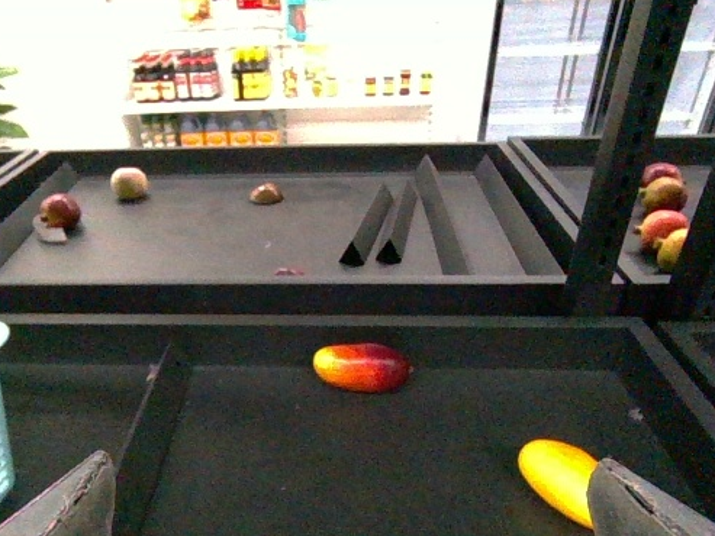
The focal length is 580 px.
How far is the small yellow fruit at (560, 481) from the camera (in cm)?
60.8
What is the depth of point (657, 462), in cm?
64.3
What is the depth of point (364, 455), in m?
0.664
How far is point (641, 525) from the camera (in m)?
0.085
